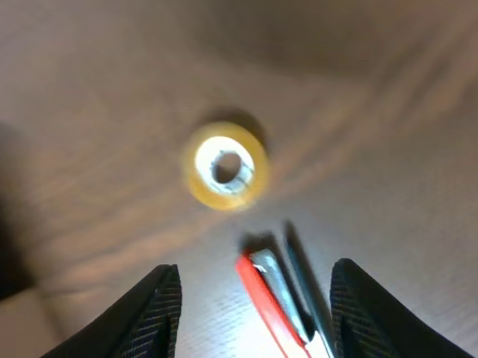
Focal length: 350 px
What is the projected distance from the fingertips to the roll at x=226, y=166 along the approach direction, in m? 0.150 m
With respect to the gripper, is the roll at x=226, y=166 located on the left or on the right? left
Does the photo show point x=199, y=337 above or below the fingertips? below
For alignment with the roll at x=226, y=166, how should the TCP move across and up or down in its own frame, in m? 0.021 m left, then 0.033 m down
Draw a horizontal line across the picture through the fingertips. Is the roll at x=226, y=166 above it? yes
